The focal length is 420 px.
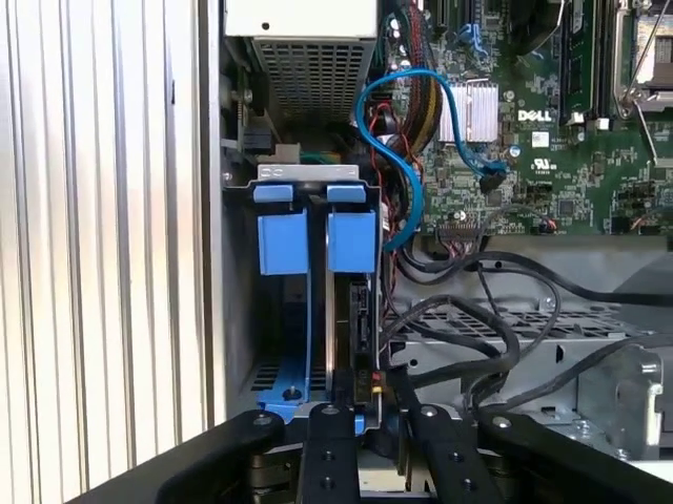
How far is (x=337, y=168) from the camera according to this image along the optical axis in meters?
0.183

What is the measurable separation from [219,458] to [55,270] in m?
0.308

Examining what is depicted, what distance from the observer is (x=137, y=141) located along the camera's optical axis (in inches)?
12.64

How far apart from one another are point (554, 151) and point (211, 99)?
27.0 centimetres

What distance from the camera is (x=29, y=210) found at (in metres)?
0.319

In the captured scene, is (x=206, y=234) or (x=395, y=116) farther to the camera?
(x=395, y=116)

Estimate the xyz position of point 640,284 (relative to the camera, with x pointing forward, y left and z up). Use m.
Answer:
(0.276, -0.205, -0.018)

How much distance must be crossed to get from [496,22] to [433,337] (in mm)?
241

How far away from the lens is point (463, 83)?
0.308 meters

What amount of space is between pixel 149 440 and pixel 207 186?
262 mm

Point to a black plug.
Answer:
(375, 386)

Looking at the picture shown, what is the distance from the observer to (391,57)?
0.283 meters

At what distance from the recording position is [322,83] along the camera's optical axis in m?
0.220

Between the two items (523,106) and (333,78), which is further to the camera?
(523,106)

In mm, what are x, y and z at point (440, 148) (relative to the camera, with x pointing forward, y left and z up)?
(316, -79, 83)

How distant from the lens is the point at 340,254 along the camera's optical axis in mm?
183

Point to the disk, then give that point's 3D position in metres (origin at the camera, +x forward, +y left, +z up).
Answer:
[348,314], at (0.191, -0.006, -0.026)

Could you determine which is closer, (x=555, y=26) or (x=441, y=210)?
(x=555, y=26)

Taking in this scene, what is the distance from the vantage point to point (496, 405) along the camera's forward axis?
0.786 feet
